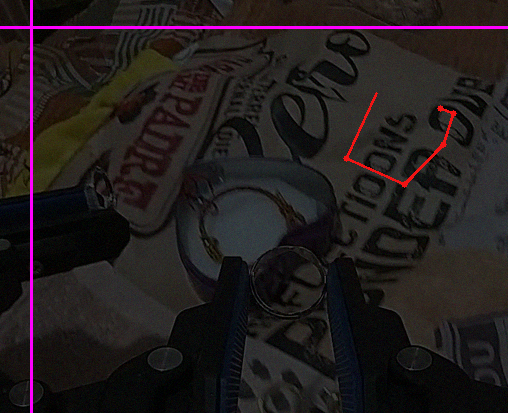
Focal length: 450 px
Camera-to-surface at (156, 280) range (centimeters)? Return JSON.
{"estimate_cm": 28.4}
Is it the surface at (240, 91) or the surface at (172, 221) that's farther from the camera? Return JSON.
{"estimate": "surface at (240, 91)"}
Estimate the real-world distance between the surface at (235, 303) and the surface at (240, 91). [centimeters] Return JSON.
{"estimate_cm": 29.2}
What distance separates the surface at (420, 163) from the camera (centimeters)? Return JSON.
{"estimate_cm": 30.2}
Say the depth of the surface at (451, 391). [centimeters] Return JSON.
{"estimate_cm": 7.0}
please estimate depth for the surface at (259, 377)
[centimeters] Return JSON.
{"estimate_cm": 20.6}
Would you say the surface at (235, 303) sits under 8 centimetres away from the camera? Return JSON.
{"estimate": false}
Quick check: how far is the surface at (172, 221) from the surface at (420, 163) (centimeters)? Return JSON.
{"estimate_cm": 17.8}
